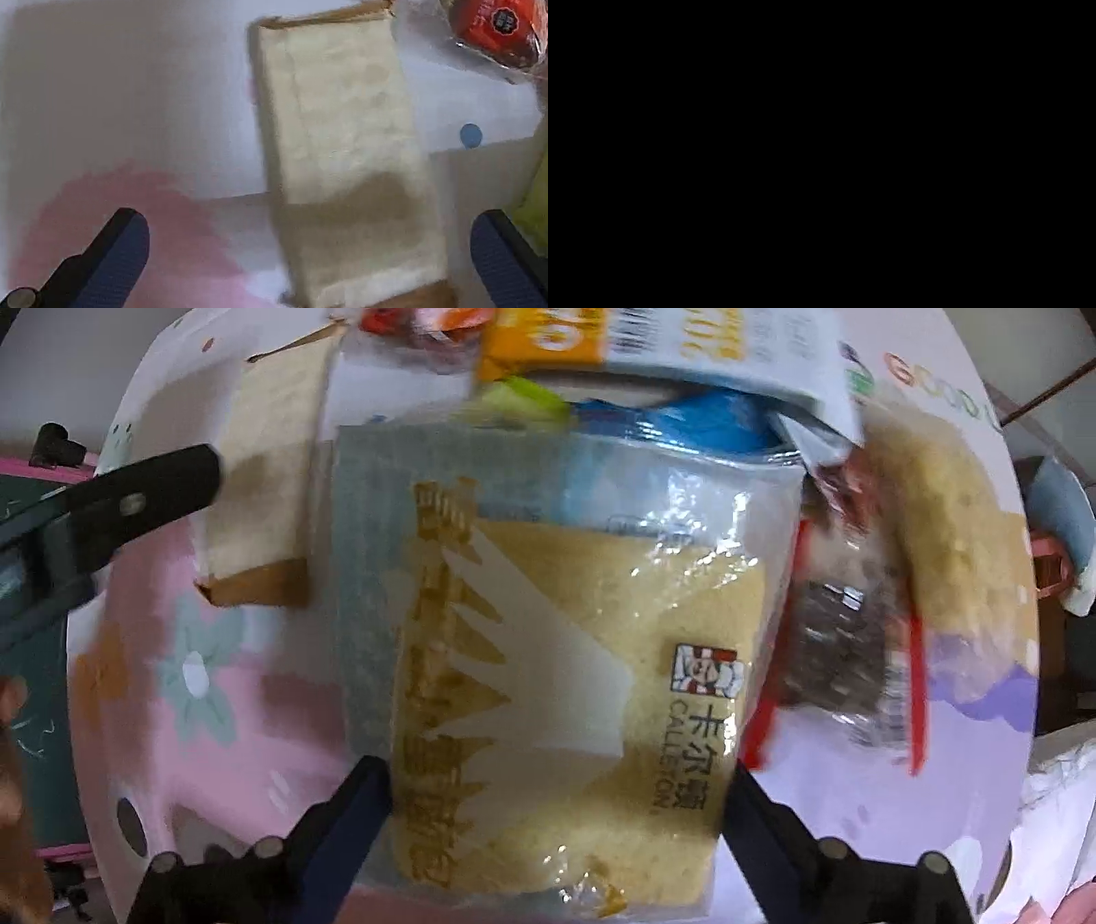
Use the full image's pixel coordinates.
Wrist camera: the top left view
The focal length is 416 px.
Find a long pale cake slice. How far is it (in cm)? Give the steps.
Pixel: (347, 155)
Edge pixels: (267, 185), (424, 154)
Apparent size = sqrt((424 - 267)**2 + (185 - 154)**2) = 160 px
Physical size ~ 6.2 cm
Depth = focal length * physical size / apparent size = 416 * 6.2 / 160 = 16.1 cm
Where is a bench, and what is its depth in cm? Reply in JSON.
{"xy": [147, 62], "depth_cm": 16.9}
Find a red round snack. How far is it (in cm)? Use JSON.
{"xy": [499, 27], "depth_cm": 15.6}
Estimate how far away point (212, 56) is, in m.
0.169
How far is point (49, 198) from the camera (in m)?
0.153
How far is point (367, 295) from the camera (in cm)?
14.4
